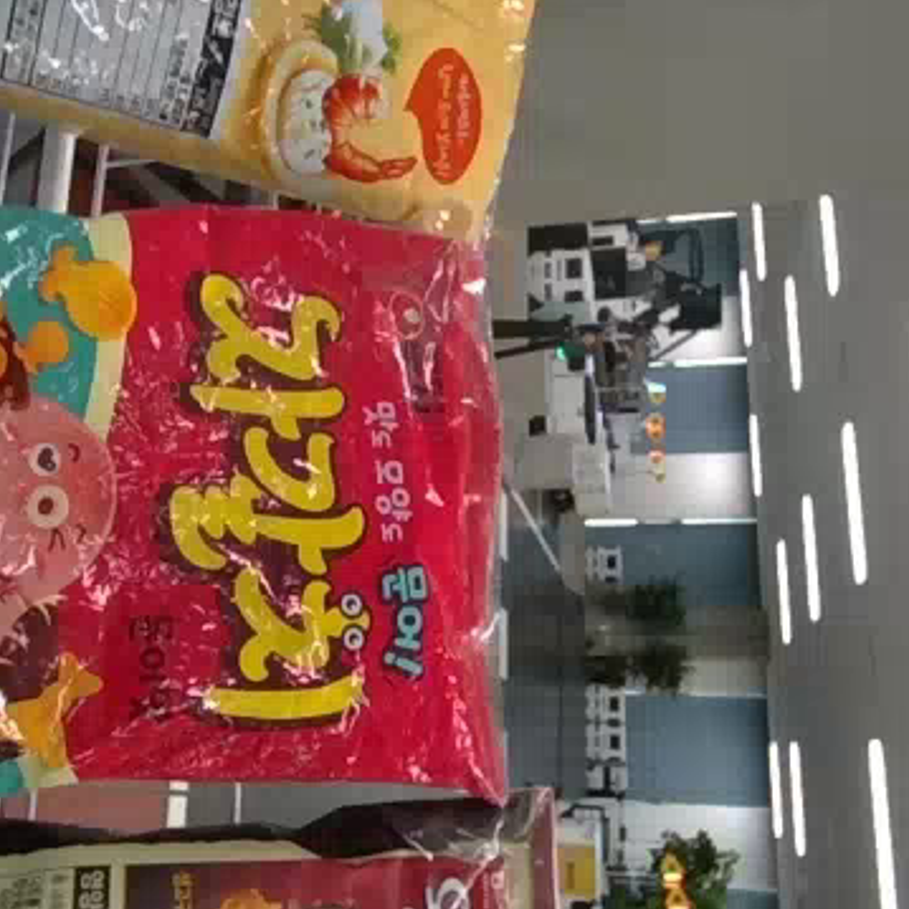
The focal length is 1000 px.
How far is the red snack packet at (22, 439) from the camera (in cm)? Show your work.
Physical span ≈ 14.6 cm
Endpoints: (19, 209), (27, 786)
Span in the image = √((27 − 19)² + (786 − 209)²) = 577 px
Distance = focal length × physical span ÷ span in the image = 1000 × 14.6 ÷ 577 = 25.3 cm
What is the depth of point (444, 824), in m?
0.296
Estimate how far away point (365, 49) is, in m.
0.314
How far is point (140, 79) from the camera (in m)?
0.292
